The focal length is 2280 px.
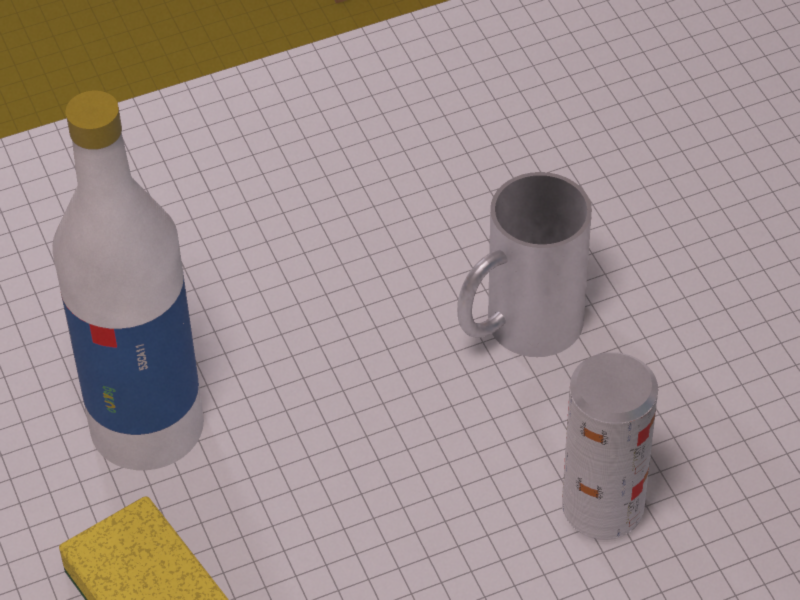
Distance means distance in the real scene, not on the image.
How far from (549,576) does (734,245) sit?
30.8cm

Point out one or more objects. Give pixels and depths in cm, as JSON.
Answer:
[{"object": "can", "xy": [608, 444], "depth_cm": 137.2}, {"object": "bottle", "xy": [125, 301], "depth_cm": 136.1}]

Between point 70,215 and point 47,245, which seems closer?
point 70,215

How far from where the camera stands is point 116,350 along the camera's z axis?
1397 mm

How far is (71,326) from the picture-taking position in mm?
1405

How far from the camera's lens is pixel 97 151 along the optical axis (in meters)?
1.293

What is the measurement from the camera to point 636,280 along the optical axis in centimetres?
159.1

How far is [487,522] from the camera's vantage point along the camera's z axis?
4.809 ft

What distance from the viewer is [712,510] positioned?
4.819 ft

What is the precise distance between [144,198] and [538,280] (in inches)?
11.14

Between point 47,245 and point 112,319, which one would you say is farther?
point 47,245

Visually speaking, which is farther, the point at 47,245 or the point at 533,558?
the point at 47,245

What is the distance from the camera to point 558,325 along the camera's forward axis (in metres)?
1.527

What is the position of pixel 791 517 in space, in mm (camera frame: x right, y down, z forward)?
(252, 140, 1464)

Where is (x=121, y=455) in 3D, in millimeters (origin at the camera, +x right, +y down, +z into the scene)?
(-182, 101, 1487)

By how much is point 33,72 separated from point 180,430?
4.443ft

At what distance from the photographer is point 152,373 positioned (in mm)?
1420

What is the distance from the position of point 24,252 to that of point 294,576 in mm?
337
